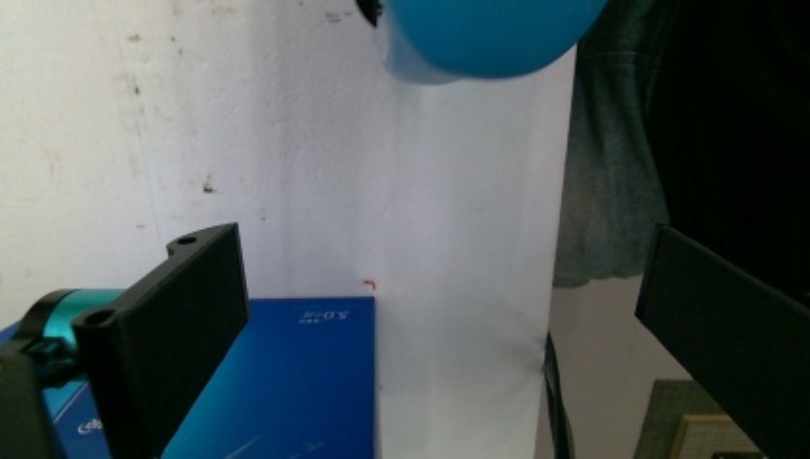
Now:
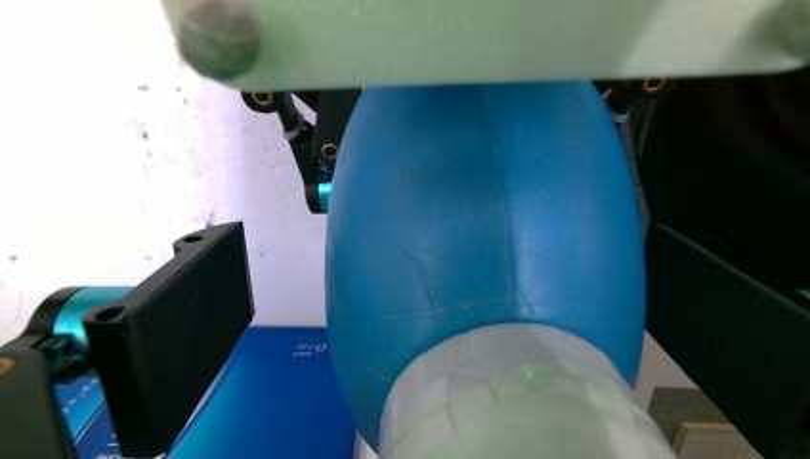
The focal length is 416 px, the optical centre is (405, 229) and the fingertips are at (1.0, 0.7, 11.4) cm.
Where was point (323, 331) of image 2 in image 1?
[330, 301]
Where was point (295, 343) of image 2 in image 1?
[300, 312]
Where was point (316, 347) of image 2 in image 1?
[323, 314]
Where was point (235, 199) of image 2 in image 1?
[234, 159]
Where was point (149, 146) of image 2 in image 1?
[141, 102]
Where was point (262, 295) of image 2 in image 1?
[261, 266]
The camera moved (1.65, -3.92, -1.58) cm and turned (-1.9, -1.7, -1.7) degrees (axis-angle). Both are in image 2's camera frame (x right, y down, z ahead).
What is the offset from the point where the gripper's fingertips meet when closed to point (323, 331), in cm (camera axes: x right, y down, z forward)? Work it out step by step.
In image 1: (330, 301)
Lens distortion: small
Without the rotation = (330, 301) rotated by (1.9, 1.7, 1.7) degrees = (341, 285)
Parallax in y = 285 - 331 = -46 px
Pixels from centre = 285 - 229 = 56 px
Depth = (focal length * move down - pixels from centre * move ahead) / parallax = (416 * (-3.92) - 56 * (-1.58)) / (-46) = (-1630.72 - (-88.48)) / (-46) = -1542.24 / (-46) = 33.5 cm
Right of the camera = (x - centre x) * depth / focal length = (323 - 405) * 33.5 / 416 = -6.6 cm
Down from the camera = (y - centre y) * depth / focal length = (331 - 229) * 33.5 / 416 = 8.2 cm
Offset = (right, down, depth) - fingertips = (-6.6, 8.2, 33.5) - (1.0, 0.7, 11.4) = (-7.6, 7.5, 22.1) cm
Between the fingers? no
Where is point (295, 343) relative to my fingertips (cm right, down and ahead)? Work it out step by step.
In image 1: (300, 312)
Lens distortion: small
Without the rotation = (300, 312) rotated by (1.9, 1.7, 1.7) degrees = (311, 294)
Parallax in y = 294 - 343 = -49 px
Pixels from centre = 294 - 229 = 65 px
Depth = (focal length * move down - pixels from centre * move ahead) / parallax = (416 * (-3.92) - 65 * (-1.58)) / (-49) = (-1630.72 - (-102.7)) / (-49) = -1528.02 / (-49) = 31.2 cm
Right of the camera = (x - centre x) * depth / focal length = (295 - 405) * 31.2 / 416 = -8.2 cm
Down from the camera = (y - centre y) * depth / focal length = (343 - 229) * 31.2 / 416 = 8.5 cm
Offset = (right, down, depth) - fingertips = (-8.2, 8.5, 31.2) - (1.0, 0.7, 11.4) = (-9.2, 7.8, 19.8) cm
Between the fingers? no
